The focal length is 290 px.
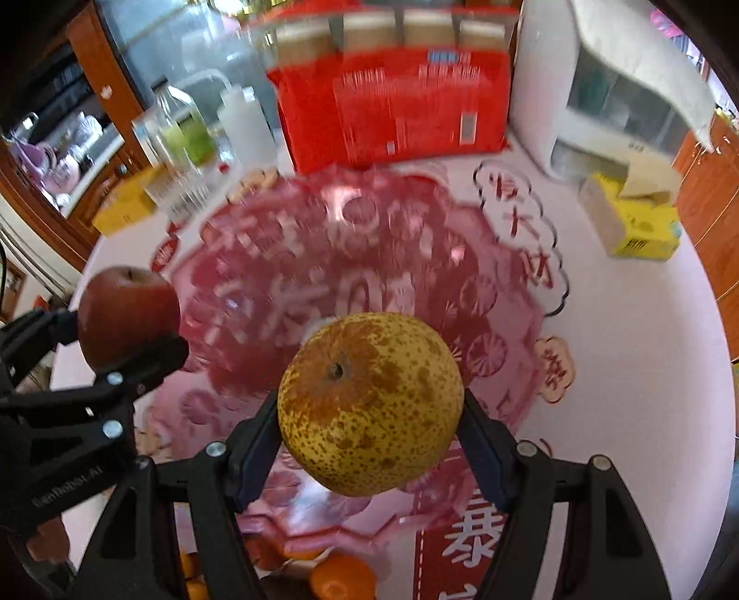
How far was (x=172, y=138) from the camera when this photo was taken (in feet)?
0.967

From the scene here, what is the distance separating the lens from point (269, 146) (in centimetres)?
35.0

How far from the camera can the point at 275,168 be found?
346 mm

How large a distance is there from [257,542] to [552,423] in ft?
0.809

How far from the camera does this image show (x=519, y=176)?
295 mm

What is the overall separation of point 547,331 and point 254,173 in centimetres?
41.5

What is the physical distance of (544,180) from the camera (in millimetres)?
290

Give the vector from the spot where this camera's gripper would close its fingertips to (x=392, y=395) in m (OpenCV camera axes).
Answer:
(0.005, -0.015, -0.053)

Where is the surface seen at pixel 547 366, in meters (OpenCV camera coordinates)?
(0.148, 0.041, 0.200)

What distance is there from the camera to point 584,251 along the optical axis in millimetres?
241

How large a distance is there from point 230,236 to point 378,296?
0.142m

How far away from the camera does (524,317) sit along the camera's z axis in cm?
15.2

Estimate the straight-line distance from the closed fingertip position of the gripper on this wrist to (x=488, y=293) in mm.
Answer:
107

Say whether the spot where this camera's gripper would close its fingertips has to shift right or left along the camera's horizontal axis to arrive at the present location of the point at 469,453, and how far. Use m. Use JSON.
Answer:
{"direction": "right", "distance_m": 0.034}

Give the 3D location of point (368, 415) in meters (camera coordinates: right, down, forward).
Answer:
(-0.001, 0.027, 0.075)

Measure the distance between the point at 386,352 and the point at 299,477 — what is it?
12.7 centimetres

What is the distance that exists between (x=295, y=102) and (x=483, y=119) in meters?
0.221

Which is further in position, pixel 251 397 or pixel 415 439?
pixel 251 397

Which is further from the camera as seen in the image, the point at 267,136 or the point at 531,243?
the point at 267,136

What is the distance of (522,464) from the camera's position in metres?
0.065

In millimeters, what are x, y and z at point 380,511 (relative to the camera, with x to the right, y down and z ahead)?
(5, 103, 125)

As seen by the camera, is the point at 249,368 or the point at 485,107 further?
the point at 485,107

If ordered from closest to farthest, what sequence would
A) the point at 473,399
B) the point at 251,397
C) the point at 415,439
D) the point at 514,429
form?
1. the point at 415,439
2. the point at 473,399
3. the point at 514,429
4. the point at 251,397

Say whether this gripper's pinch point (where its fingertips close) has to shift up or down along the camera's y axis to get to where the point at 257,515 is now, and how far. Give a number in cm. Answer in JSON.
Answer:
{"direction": "down", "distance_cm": 7.4}

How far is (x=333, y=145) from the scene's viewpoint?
10.74 inches

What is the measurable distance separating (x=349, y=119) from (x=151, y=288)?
0.848ft

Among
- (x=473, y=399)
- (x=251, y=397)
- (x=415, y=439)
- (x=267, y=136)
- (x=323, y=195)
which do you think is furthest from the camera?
(x=267, y=136)
